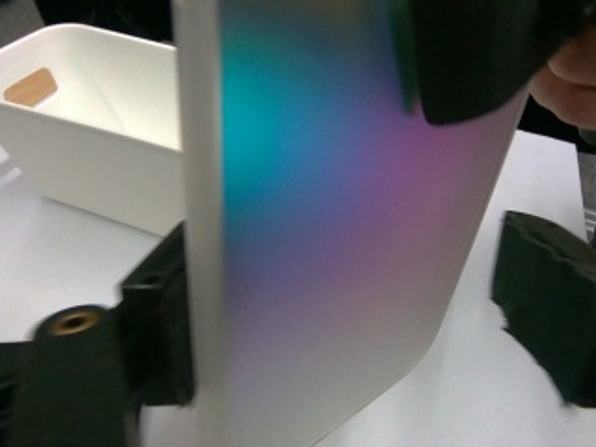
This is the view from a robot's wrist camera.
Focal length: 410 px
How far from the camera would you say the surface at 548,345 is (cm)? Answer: about 7.5 cm
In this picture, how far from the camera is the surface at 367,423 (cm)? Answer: about 21.4 cm
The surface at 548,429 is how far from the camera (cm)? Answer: about 21.1 cm
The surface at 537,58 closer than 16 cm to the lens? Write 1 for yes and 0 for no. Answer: 1
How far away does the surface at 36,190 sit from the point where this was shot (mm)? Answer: about 324 mm
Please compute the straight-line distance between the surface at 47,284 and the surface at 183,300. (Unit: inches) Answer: about 9.6 in
